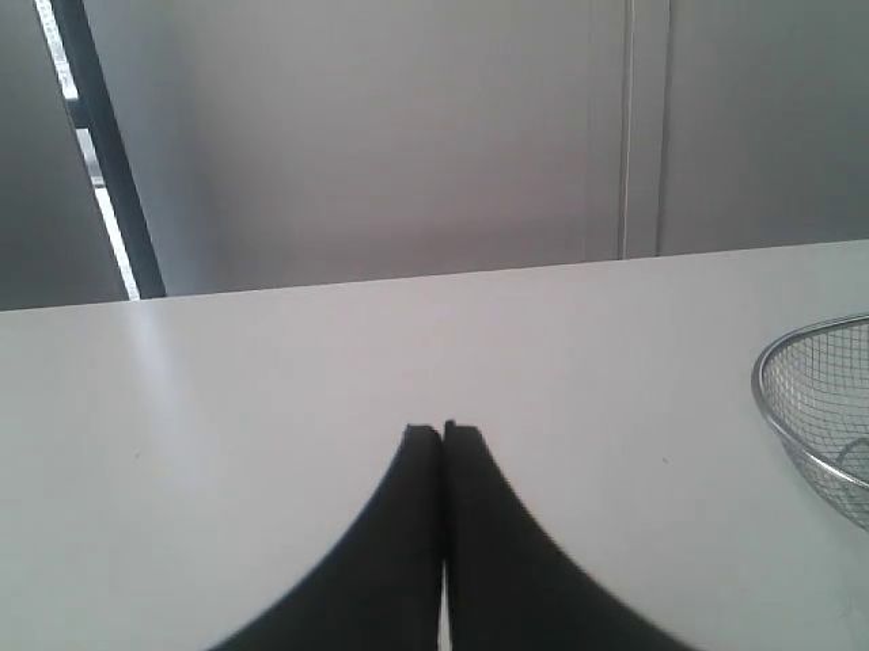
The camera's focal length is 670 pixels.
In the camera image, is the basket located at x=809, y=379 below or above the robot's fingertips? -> The basket located at x=809, y=379 appears above the robot's fingertips in the camera image.
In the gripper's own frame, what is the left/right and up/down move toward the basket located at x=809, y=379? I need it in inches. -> Go 9.4 inches right and 5.1 inches down.
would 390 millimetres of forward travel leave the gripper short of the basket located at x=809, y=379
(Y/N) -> N.
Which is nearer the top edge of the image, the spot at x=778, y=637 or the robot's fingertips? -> The robot's fingertips are closer to the top edge than the spot at x=778, y=637.
